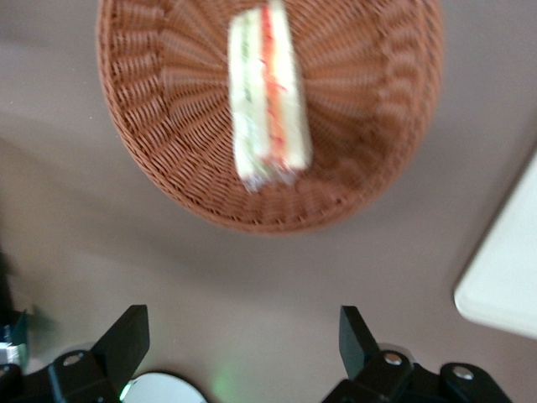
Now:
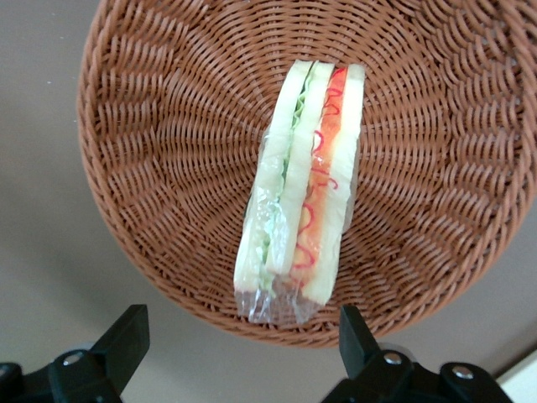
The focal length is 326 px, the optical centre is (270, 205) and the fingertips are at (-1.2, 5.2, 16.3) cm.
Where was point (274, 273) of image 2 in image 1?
[260, 158]
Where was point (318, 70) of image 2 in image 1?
[250, 16]
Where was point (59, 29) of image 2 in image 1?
[81, 78]
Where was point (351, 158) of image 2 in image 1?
[289, 67]
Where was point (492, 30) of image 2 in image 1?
out of view
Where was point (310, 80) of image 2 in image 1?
[246, 26]
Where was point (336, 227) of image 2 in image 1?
[291, 114]
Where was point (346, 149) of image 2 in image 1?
[284, 62]
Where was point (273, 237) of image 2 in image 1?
[252, 138]
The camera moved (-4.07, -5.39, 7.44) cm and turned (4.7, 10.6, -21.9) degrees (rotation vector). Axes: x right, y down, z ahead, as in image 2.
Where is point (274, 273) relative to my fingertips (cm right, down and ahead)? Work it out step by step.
Same point in image 1: (260, 158)
Lens distortion: small
Corrected for the turn = (260, 158) rotated by (-4.7, -10.6, 21.9) degrees = (214, 172)
Shift in y = 172 - 273 = -101 px
Pixels from centre = 172 - 205 = -33 px
Depth = (focal length × move down - pixels from centre × move ahead) / shift = (326 × (-5.39) - (-33) × 7.44) / (-101) = (-1757.14 - (-245.52)) / (-101) = -1511.62 / (-101) = 15.0 cm
Right of the camera = (x - centre x) × depth / focal length = (274 - 270) × 15.0 / 326 = 0.2 cm
Down from the camera = (y - centre y) × depth / focal length = (273 - 205) × 15.0 / 326 = 3.1 cm
Offset = (right, down, depth) - fingertips = (0.2, 3.1, 15.0) - (-1.2, 5.2, 16.3) = (1.4, -2.1, -1.3) cm
Between the fingers? no
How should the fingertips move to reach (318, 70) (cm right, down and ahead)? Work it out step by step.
Same point in image 1: (250, 16)
Lens distortion: small
Corrected for the turn = (250, 16) rotated by (-4.7, -10.6, 21.9) degrees = (257, 43)
Shift in x = 257 - 318 = -61 px
Pixels from centre = 257 - 270 = -13 px
Depth = (focal length × move right - pixels from centre × move ahead) / shift = (326 × (-4.07) - (-13) × 7.44) / (-61) = (-1326.82 - (-96.72)) / (-61) = -1230.1 / (-61) = 20.2 cm
Right of the camera = (x - centre x) × depth / focal length = (318 - 270) × 20.2 / 326 = 3.0 cm
Down from the camera = (y - centre y) × depth / focal length = (70 - 205) × 20.2 / 326 = -8.4 cm
Offset = (right, down, depth) - fingertips = (3.0, -8.4, 20.2) - (-1.2, 5.2, 16.3) = (4.2, -13.6, 3.9) cm
Between the fingers? no
